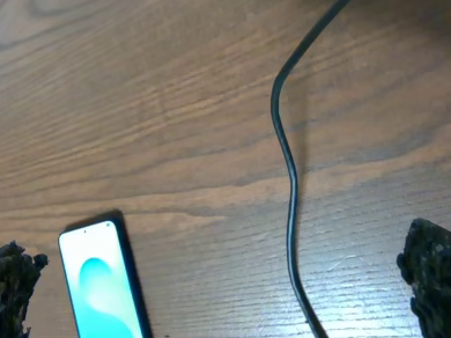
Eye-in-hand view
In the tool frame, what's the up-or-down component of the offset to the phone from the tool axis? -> The phone is 18.5 cm down.
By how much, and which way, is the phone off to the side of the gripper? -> It comes to 8.2 cm to the left.
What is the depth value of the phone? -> Depth: 31.6 cm.
